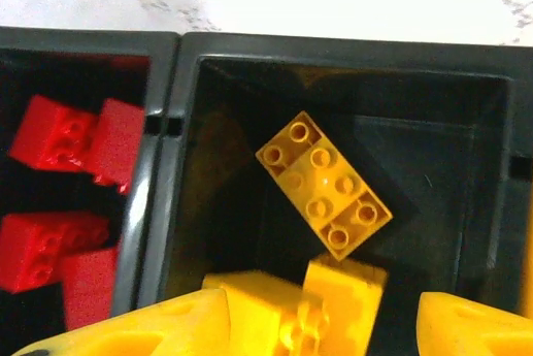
(1) How far to go forward till I'm level with the black bin located at x=75, y=68? I need it in centimeters. Use a full sentence.
Solution: In the gripper's forward direction, the gap from the tips to the black bin located at x=75, y=68 measures 10.8 cm.
(2) How far to go forward till I'm level with the yellow lego located at x=338, y=205? I need it in centimeters. Use a full sentence.
Solution: In the gripper's forward direction, the gap from the tips to the yellow lego located at x=338, y=205 measures 8.5 cm.
(3) How far to go forward till I'm level with the yellow brick located at x=278, y=321? I need it in centimeters. Use a full sentence.
Solution: In the gripper's forward direction, the gap from the tips to the yellow brick located at x=278, y=321 measures 3.1 cm.
(4) Estimate the sideways and vertical offset of the yellow brick located at x=278, y=321 from the gripper's line of sight. I need it in centimeters. Use a full sentence.
Solution: Depth aside, aligning with the yellow brick located at x=278, y=321 needs a move of 1.5 cm to the left and 3.6 cm down.
